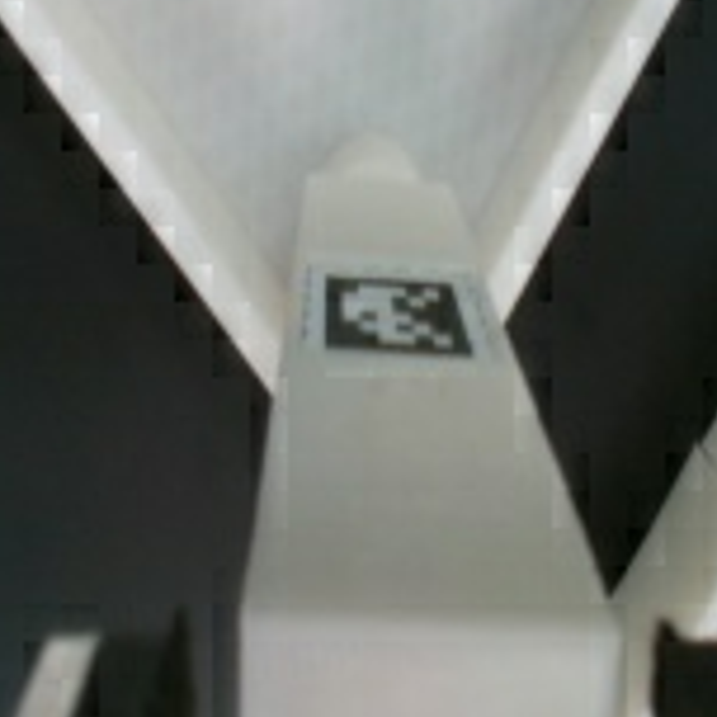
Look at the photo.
The point at (643, 120) sits 19.2 centimetres from the camera.
The point at (134, 275) has a depth from the camera of 19.6 centimetres.
The point at (582, 200) is at a depth of 19.5 centimetres.
In this image, the depth of the point at (44, 228) is roughly 19.3 centimetres.
Comparing the point at (511, 54) with the point at (422, 691), the nearer to the camera is the point at (422, 691).
The distance from the camera to the point at (516, 341) comes out to 20.2 centimetres.
